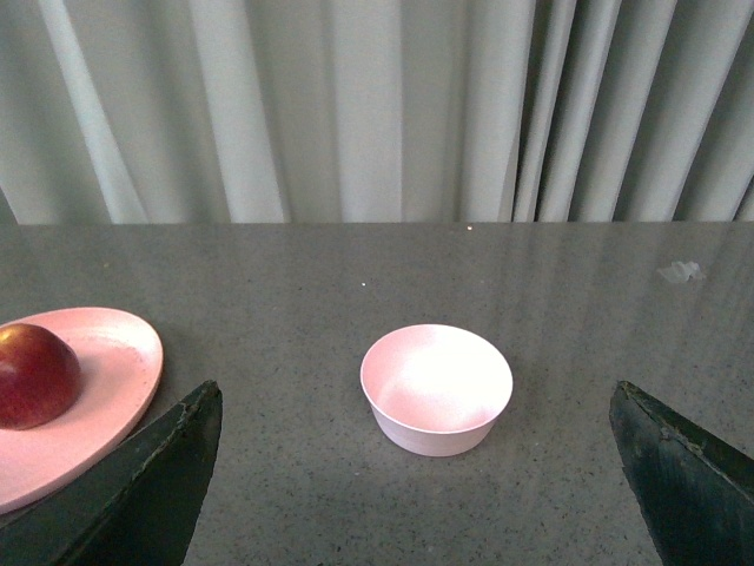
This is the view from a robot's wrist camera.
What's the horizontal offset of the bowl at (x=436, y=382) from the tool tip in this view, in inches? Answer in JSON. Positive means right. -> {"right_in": 1.8}
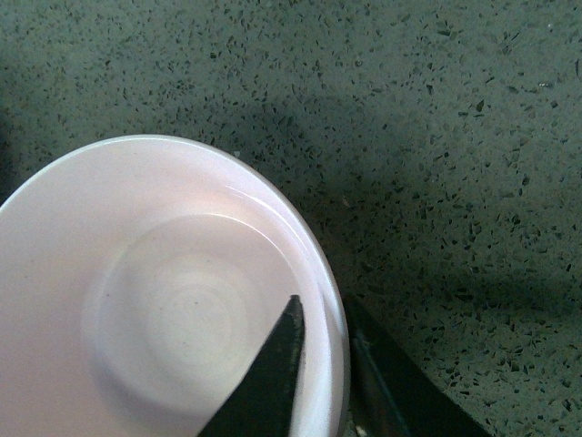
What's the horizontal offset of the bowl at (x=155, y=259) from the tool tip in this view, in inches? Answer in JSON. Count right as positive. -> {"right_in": -2.4}
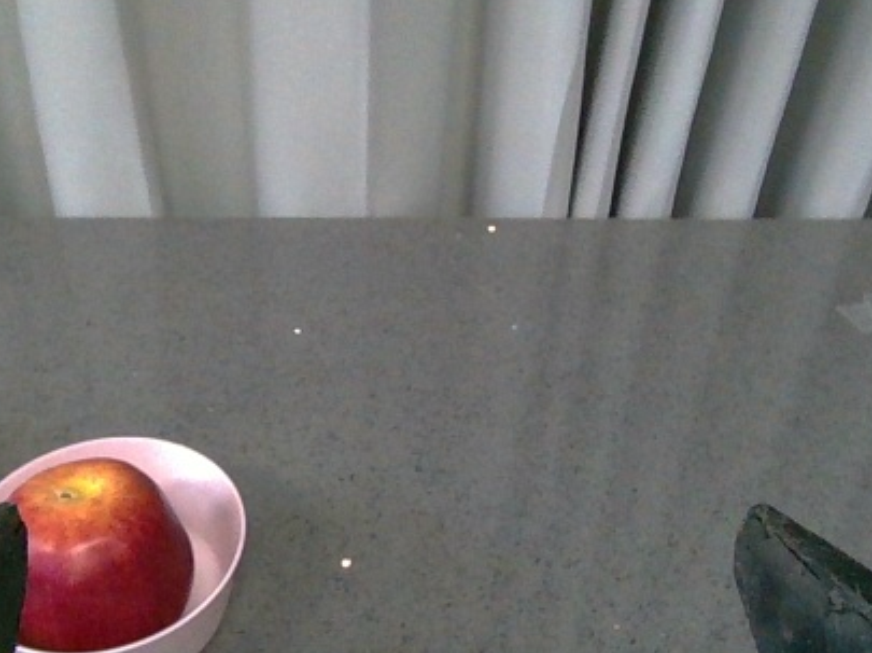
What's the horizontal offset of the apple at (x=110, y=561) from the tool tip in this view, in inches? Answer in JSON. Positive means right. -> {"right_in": -3.4}
